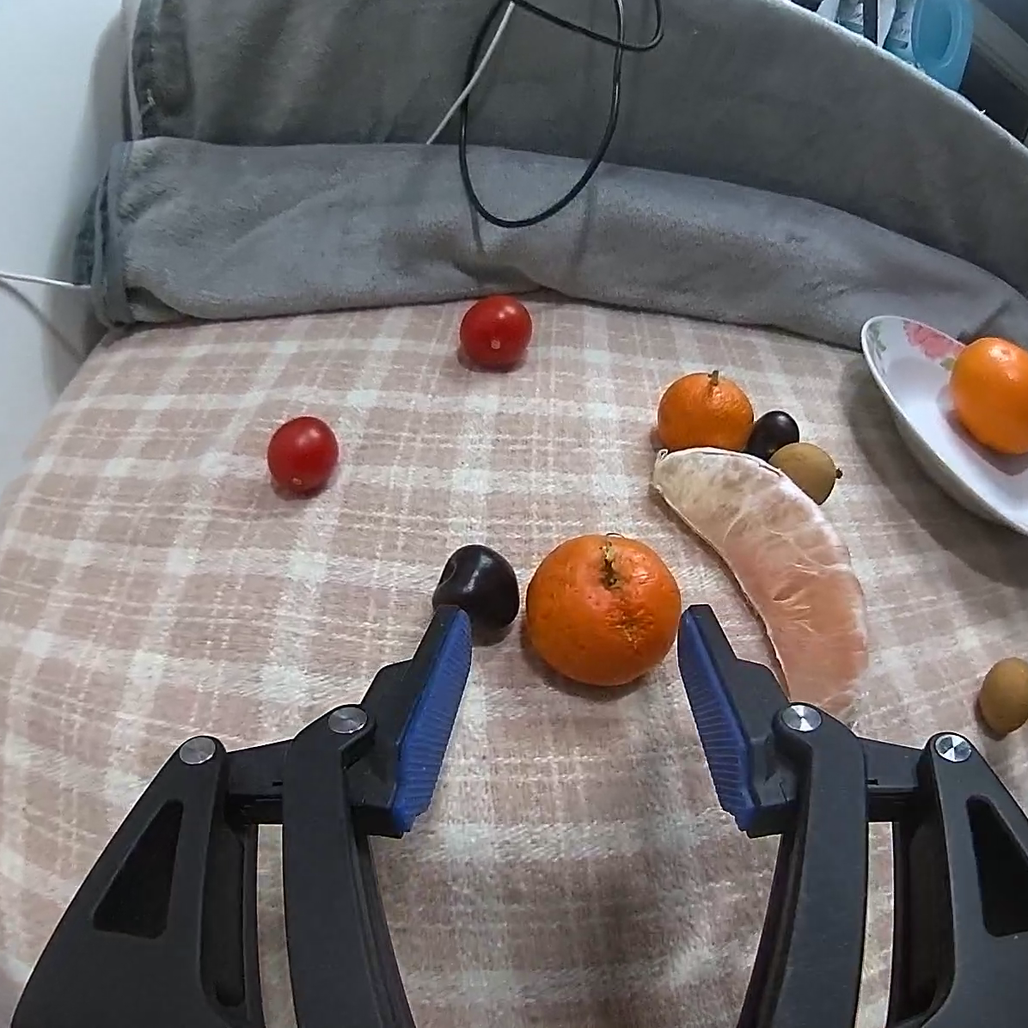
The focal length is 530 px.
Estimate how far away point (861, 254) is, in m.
0.282
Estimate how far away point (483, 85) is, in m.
0.222
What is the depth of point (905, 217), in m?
0.292
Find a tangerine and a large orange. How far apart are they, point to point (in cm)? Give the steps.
Tangerine: at (702, 409), depth ≈ 18.7 cm
Large orange: at (602, 602), depth ≈ 12.6 cm
Offset in the image plane ≈ 6.8 cm
Depth offset = 18.7 - 12.6 = 6.1 cm
Total distance = √(offset in the image plane² + depth offset²) = √(6.8² + 6.1²) = 9.1 cm
